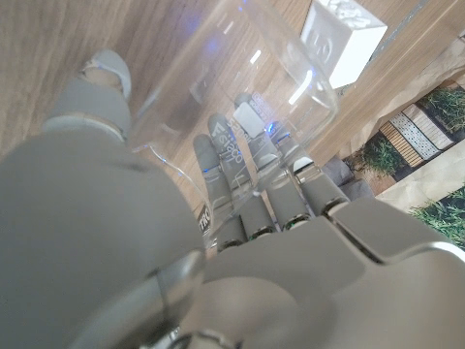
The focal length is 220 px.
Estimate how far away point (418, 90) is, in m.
0.511
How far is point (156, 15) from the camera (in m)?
0.137
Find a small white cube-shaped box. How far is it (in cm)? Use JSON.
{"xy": [344, 30], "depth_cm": 18.1}
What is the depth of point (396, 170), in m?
0.518
